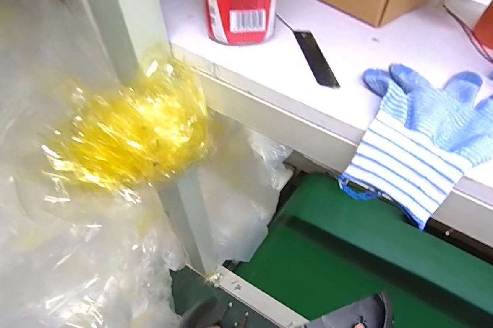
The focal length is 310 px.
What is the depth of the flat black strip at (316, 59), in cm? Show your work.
Edges: (300, 30), (330, 88)
True span ≈ 6.3 cm
Apparent span = sqrt((330 - 300)^2 + (88 - 30)^2) = 65 px
Distance from the camera = focal length * true span / apparent span = 310 * 6.3 / 65 = 30.0 cm
